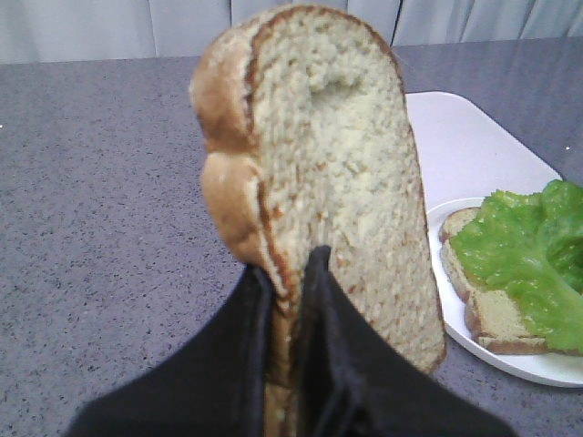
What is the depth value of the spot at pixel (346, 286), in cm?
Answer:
13.7
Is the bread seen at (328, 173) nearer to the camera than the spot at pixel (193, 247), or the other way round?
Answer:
bread seen at (328, 173)
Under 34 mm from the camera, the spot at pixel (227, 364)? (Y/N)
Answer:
N.
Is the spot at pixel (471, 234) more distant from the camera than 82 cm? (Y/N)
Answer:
N.
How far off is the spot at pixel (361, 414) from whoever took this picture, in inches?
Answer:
2.4
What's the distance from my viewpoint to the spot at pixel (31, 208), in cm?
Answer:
40.2
